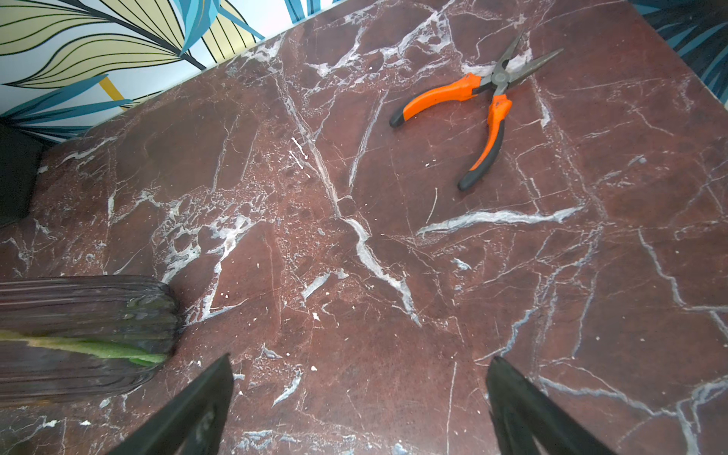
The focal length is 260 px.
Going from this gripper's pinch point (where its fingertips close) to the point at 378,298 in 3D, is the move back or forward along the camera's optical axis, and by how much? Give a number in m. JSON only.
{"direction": "forward", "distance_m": 0.133}

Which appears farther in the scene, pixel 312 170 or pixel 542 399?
pixel 312 170

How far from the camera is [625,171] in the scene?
20.4 centimetres

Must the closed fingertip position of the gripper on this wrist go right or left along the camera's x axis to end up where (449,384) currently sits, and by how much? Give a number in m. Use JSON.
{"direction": "right", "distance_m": 0.070}

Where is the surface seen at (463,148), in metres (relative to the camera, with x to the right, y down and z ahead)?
(0.102, -0.068, 0.246)

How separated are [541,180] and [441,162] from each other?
8.5 centimetres

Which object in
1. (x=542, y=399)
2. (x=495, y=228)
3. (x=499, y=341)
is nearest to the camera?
(x=542, y=399)

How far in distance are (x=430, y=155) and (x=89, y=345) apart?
0.330m

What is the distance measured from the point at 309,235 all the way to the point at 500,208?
18.0 cm

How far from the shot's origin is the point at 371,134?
279 mm

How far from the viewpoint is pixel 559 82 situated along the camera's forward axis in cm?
24.0

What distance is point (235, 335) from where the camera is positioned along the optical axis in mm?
254

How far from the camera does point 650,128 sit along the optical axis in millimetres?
209

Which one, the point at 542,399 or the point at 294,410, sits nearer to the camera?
the point at 542,399

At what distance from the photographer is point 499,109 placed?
0.226 m

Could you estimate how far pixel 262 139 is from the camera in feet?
1.046

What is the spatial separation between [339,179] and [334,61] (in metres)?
0.157

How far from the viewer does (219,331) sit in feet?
0.851

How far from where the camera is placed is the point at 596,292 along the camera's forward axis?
0.615ft

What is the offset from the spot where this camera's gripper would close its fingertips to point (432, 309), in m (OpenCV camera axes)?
(0.062, 0.016, 0.118)

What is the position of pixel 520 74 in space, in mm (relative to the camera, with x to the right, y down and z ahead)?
(152, -130, 238)

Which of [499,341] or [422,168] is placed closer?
[499,341]

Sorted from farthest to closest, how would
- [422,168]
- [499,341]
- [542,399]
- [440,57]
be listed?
[440,57] → [422,168] → [499,341] → [542,399]

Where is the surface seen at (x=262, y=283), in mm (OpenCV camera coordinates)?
(-97, 57, 262)

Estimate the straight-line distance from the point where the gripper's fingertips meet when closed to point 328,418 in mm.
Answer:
154

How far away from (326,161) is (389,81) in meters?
0.113

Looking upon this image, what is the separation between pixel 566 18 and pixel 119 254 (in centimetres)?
57.0
